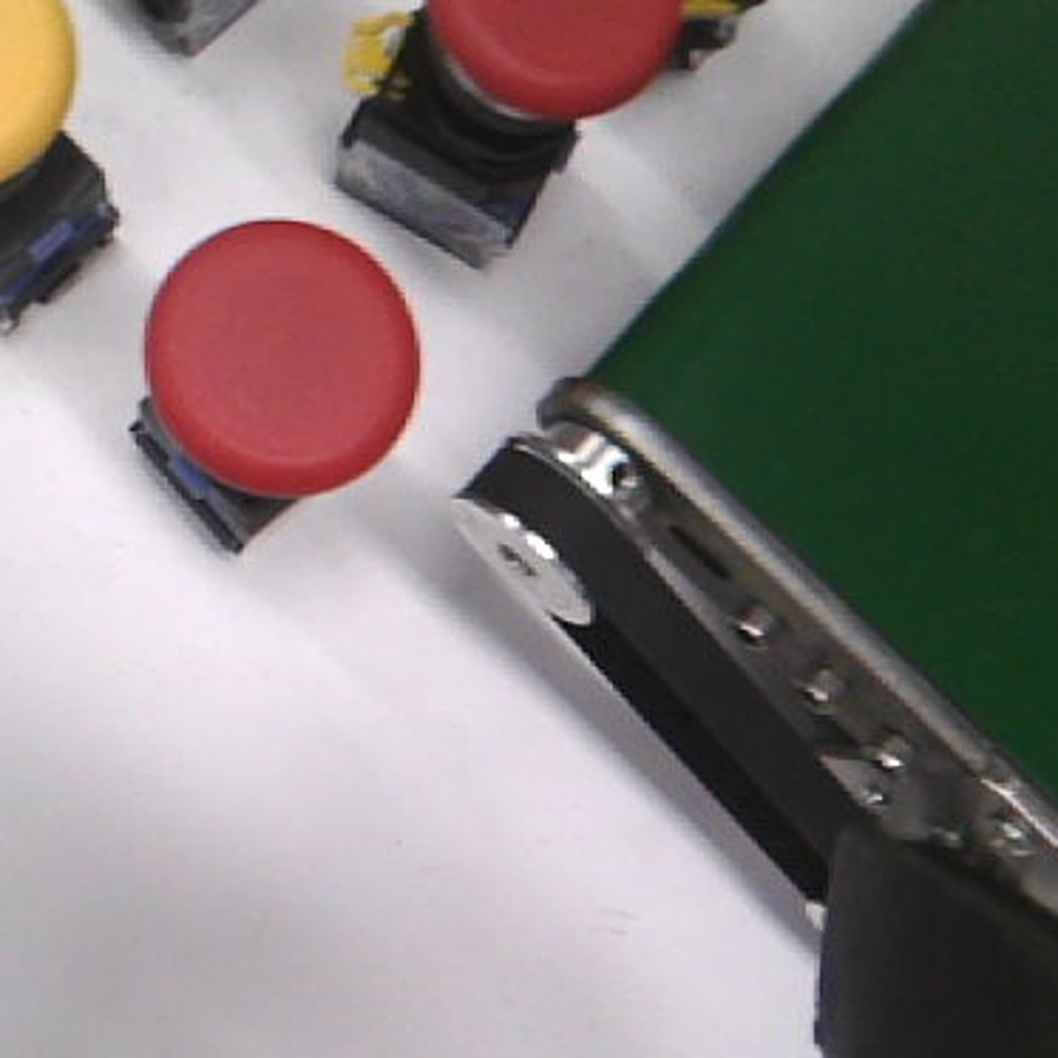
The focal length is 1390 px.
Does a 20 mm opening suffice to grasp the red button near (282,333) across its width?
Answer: no
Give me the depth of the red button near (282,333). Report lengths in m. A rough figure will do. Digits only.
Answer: 0.19
